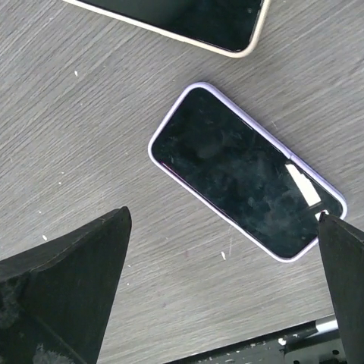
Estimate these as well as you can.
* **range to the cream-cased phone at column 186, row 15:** 8.6 in
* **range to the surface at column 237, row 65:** 9.0 in
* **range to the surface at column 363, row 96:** 8.2 in
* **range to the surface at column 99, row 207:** 12.5 in
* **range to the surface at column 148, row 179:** 11.4 in
